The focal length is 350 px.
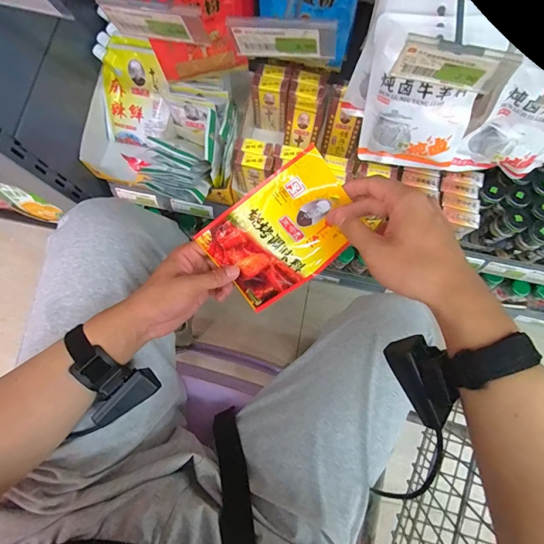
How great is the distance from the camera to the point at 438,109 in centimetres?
40.3

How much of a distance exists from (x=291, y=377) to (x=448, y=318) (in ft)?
0.902

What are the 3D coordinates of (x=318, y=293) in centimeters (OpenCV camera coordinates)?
(13.3, 6.3, 100.4)

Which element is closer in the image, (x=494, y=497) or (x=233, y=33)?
(x=494, y=497)

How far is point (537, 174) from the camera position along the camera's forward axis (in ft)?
1.895

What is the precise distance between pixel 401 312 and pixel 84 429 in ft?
1.327

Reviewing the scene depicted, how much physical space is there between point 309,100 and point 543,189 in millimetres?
412

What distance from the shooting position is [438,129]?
42.3 cm

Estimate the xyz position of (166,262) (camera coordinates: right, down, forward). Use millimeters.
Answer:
(-119, -11, 401)

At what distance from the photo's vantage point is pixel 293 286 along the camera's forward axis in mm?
405

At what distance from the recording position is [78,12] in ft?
1.812

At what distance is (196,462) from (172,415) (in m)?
0.104

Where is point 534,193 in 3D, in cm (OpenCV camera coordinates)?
(42.9, -12.8, 56.9)

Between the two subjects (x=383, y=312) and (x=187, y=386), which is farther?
(x=187, y=386)

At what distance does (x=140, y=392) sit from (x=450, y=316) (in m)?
0.319

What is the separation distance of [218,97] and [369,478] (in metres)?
0.585

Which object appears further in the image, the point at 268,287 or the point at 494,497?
the point at 268,287

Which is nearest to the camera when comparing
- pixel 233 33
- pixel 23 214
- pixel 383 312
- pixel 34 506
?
pixel 233 33

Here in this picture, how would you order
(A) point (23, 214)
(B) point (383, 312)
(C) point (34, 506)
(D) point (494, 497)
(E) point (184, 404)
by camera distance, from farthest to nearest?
(A) point (23, 214), (E) point (184, 404), (B) point (383, 312), (C) point (34, 506), (D) point (494, 497)

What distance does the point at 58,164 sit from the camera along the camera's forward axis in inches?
23.12

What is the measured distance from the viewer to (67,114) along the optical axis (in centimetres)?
58.8

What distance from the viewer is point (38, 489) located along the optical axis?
0.373 metres

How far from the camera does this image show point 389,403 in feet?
1.454
